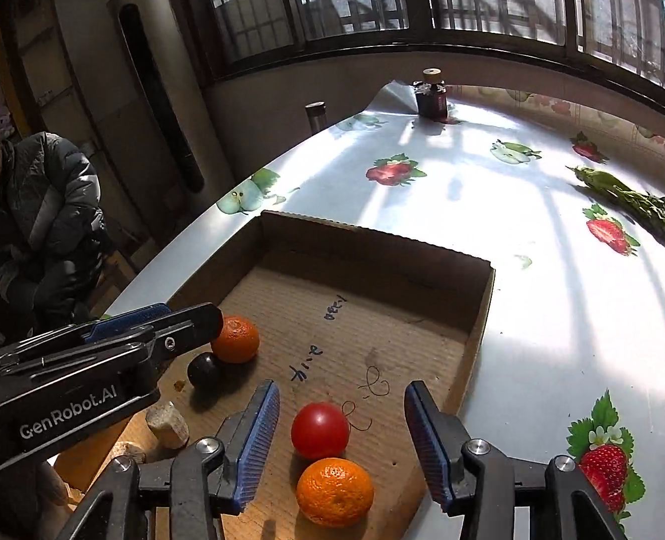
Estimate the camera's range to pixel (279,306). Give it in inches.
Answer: 9.1in
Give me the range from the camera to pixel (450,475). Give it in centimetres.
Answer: 6.2cm
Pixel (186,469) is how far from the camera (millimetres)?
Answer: 60mm
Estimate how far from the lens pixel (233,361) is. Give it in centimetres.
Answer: 18.8cm
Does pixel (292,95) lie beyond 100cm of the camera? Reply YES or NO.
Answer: YES
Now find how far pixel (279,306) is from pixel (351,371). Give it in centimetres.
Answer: 8.1cm
